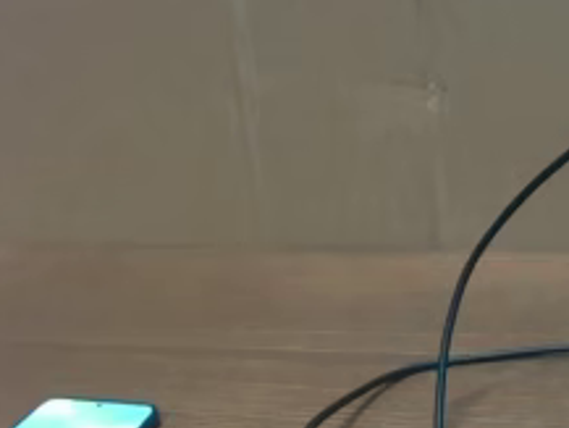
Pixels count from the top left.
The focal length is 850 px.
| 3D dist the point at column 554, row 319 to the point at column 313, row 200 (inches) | 9 |
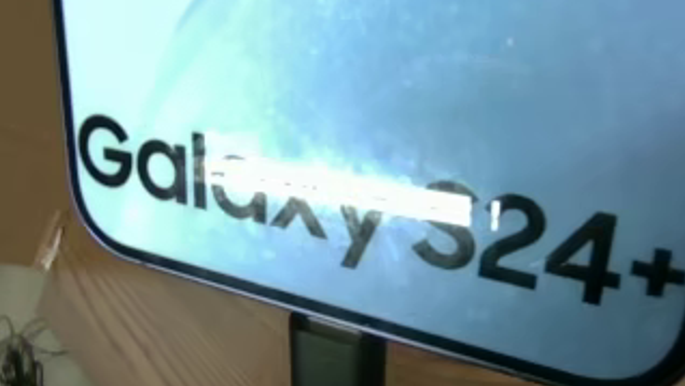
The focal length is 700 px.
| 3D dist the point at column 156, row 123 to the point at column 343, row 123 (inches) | 1 |
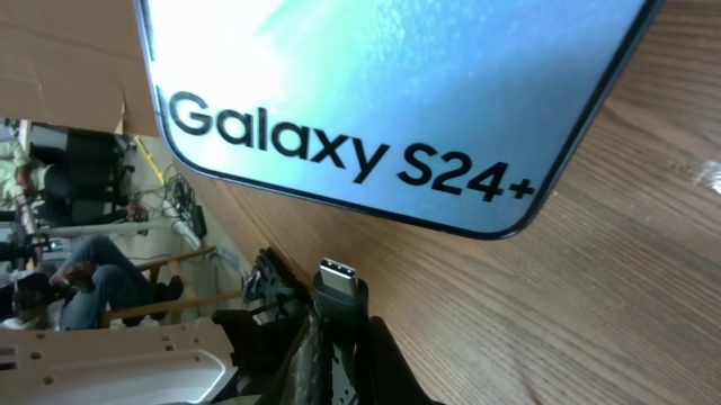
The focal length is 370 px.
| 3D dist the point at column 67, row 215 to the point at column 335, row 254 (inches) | 144 |
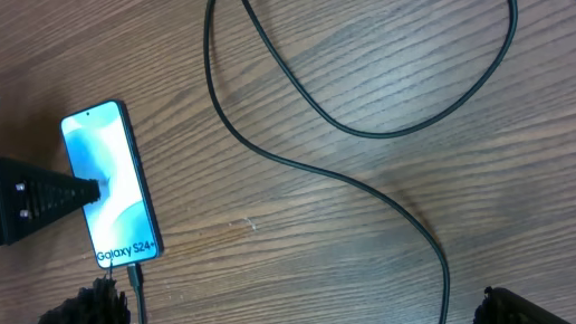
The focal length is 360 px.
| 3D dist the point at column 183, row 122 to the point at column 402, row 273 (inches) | 9 |
